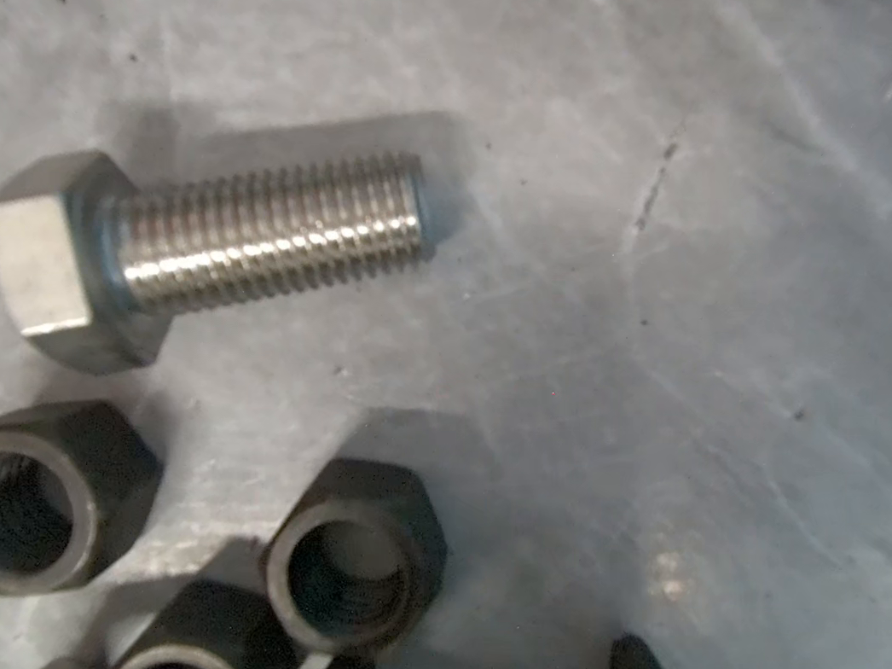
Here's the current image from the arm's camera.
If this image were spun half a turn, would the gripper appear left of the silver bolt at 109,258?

Yes

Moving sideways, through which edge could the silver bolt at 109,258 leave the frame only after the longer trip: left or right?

Right

